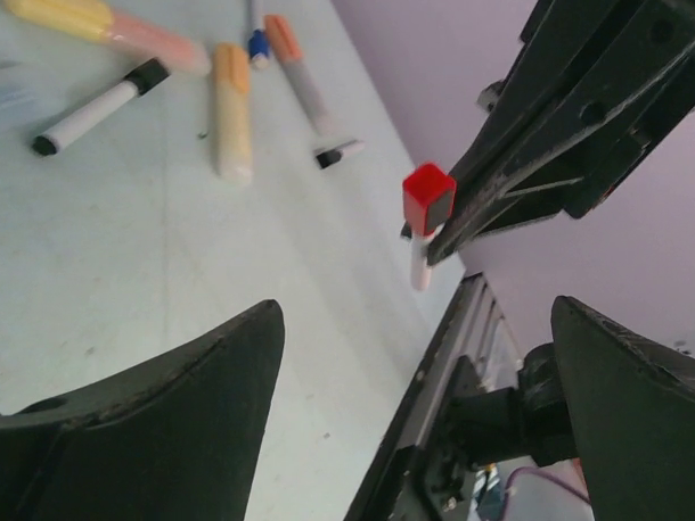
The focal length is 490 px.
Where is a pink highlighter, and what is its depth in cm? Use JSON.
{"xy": [43, 0], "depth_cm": 23.2}
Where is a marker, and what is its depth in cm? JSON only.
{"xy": [145, 77], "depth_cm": 27.5}
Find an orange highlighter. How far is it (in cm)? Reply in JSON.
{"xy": [231, 63], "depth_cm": 35.0}
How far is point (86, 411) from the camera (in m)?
0.068
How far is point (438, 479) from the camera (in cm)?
39.7
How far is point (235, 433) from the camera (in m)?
0.112
